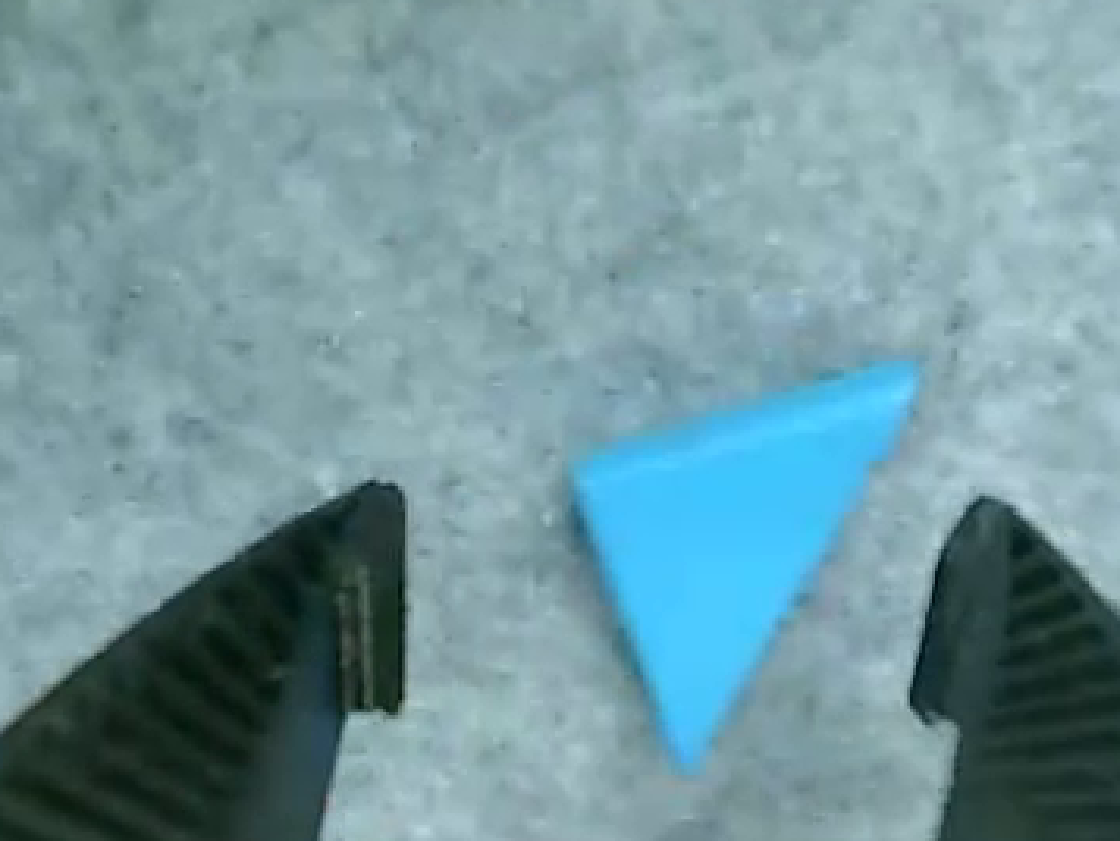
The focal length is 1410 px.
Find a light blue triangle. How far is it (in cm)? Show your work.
Position in the image: (735, 519)
Opposite edges: (607, 449), (811, 573)
Span in the image = √((811 - 607)² + (573 - 449)²) = 239 px
True span ≈ 2.3 cm
Depth = focal length · true span / span in the image = 1410 · 2.3 / 239 = 13.6 cm
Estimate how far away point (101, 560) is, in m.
0.15
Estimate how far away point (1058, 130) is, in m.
0.13
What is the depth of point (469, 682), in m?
0.15
